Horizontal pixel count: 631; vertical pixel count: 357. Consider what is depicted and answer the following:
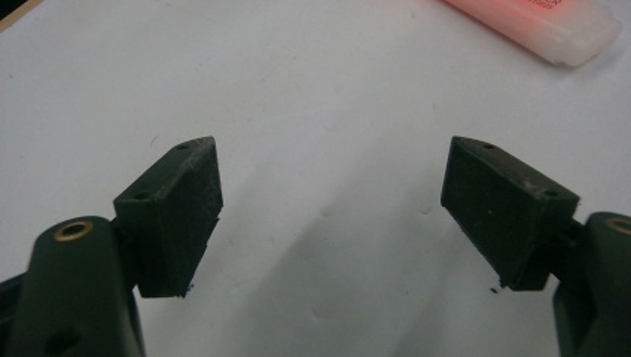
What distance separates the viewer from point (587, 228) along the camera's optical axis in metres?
0.067

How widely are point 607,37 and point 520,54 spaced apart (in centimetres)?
2.7

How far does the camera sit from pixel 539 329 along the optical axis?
0.293ft

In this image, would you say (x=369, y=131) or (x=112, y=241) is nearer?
(x=112, y=241)

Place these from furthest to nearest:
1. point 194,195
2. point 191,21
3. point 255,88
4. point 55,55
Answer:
point 55,55 > point 191,21 > point 255,88 > point 194,195

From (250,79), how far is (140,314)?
0.119 metres

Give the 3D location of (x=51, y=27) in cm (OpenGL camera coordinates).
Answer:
(-21.8, 12.5, -26.5)

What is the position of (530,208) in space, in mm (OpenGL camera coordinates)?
(46, -7, -69)

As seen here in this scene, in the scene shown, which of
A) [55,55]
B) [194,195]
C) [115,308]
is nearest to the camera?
[115,308]

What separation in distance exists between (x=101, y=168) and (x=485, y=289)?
0.179 meters

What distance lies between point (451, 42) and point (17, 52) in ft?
1.059

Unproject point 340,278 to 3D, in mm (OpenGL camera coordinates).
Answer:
(9, -34, -109)

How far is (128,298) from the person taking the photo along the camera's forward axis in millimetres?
58

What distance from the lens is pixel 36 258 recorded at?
62mm

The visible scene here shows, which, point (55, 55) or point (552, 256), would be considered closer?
point (552, 256)

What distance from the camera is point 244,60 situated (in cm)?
17.9

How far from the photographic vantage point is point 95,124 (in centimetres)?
18.4

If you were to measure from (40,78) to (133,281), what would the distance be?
0.239m

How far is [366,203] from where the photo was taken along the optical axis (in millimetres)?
120

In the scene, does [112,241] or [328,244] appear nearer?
[112,241]

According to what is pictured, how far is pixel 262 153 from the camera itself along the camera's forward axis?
143 millimetres

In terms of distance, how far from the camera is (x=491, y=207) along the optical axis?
0.262 feet

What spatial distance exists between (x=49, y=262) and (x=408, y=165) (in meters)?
0.108
